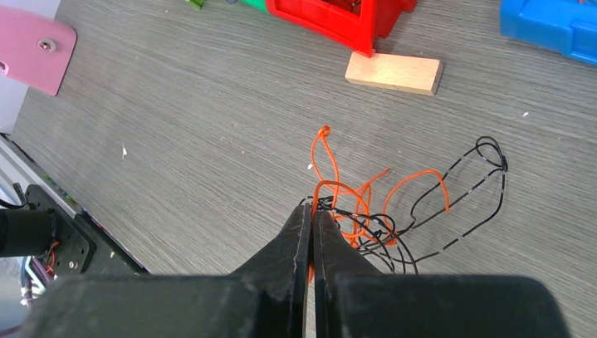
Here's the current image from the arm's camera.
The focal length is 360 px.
the point at (390, 97) z-depth: 29.3 centimeters
camera range to the point at (432, 142): 27.0 centimeters
camera range to the point at (342, 132): 31.2 centimeters
depth at the point at (299, 270): 8.3 centimeters
the point at (134, 266) depth estimate: 43.2 centimeters
lens-to-point at (252, 88) distance: 37.5 centimeters
viewer distance to the point at (13, 32): 52.5 centimeters
Distance (the point at (432, 142), the point at (390, 97)): 5.2 centimeters
